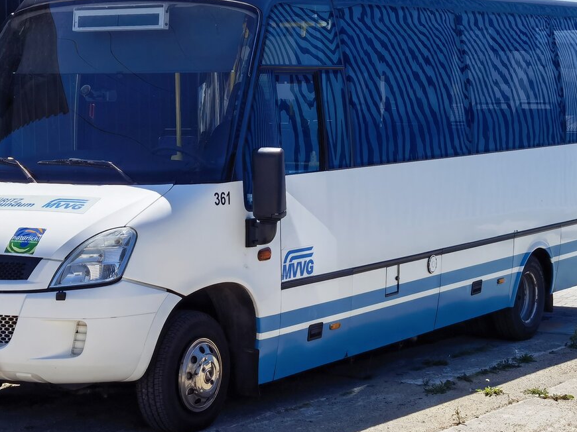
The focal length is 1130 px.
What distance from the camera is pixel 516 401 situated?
7.99m

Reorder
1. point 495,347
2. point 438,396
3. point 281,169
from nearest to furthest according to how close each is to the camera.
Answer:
point 281,169 → point 438,396 → point 495,347

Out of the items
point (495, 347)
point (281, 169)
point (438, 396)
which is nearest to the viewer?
point (281, 169)

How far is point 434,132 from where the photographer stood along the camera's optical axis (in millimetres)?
9213

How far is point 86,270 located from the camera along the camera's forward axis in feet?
21.1

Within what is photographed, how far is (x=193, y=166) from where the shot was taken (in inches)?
276

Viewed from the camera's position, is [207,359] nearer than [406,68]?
Yes

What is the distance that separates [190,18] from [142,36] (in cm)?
34

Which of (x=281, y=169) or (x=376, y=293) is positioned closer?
(x=281, y=169)

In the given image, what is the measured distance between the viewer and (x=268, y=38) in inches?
293

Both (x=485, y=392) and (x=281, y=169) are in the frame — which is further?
(x=485, y=392)

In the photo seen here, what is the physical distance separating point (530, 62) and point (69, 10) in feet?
15.7

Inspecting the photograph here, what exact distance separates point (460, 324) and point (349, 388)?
2.81 m

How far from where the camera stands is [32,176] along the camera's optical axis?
7199 mm

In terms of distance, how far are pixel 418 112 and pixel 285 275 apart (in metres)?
2.20

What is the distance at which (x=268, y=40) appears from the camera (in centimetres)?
745

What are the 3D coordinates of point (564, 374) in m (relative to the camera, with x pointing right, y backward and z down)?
(2.17, -9.09, 1.25)

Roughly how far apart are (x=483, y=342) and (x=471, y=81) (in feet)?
8.18

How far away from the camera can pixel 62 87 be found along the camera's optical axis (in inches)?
296

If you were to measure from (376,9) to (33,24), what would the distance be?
2.61 metres

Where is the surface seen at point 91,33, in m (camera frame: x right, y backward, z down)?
(-1.33, -7.61, -1.24)

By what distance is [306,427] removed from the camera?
7.38 m

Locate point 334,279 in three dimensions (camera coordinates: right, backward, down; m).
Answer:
(0.32, -8.03, 0.45)
